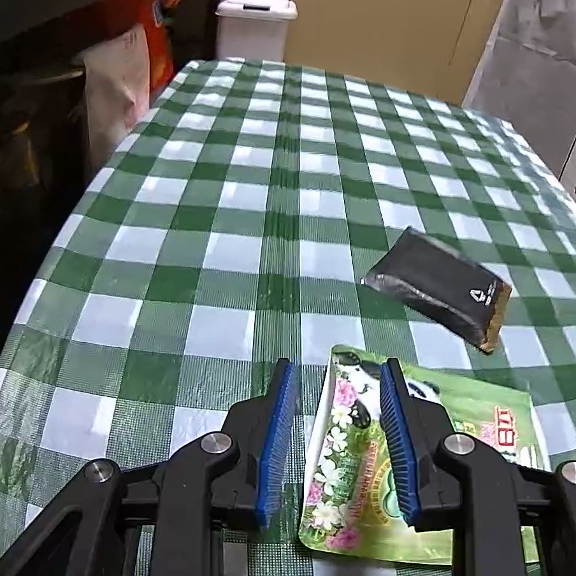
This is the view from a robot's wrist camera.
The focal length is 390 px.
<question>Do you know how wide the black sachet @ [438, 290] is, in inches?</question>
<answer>3 in</answer>
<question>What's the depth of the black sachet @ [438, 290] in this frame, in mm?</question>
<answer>233 mm</answer>
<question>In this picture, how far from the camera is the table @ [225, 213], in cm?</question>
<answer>25 cm</answer>
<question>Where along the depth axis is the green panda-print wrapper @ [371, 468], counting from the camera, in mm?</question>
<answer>131 mm</answer>
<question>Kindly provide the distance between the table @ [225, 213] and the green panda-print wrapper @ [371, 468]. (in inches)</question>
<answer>7 in</answer>
